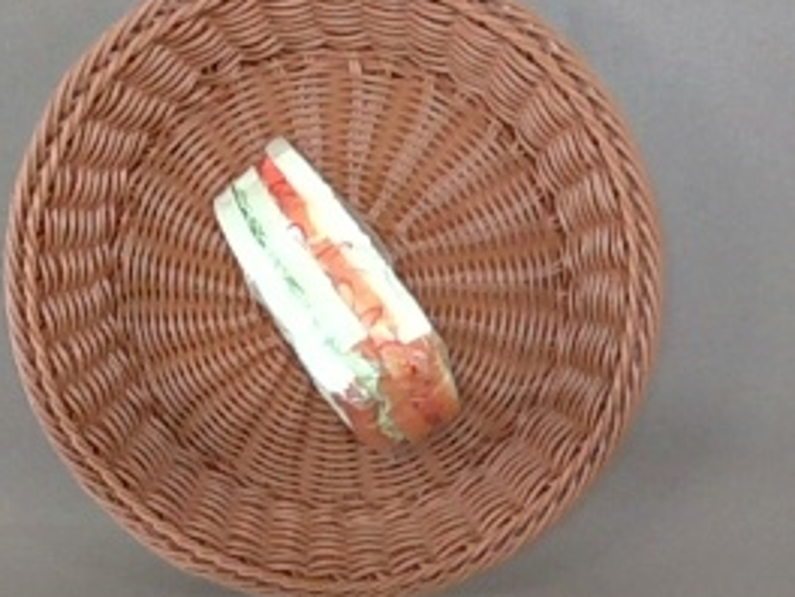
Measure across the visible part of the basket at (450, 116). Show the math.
Actual span ≈ 28.9 cm
Edges: (7, 274), (657, 274)
Span in the image = 657 - 7 = 650 px
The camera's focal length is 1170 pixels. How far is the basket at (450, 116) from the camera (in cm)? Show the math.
Depth = focal length · actual span / span in the image = 1170 · 28.9 / 650 = 52.0 cm
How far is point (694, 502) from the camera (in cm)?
59.6
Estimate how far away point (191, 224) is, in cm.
55.8
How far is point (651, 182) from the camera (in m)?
0.558
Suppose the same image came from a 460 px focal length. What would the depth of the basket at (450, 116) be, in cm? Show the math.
Depth = focal length · actual span / span in the image = 460 · 28.9 / 650 = 20.5 cm
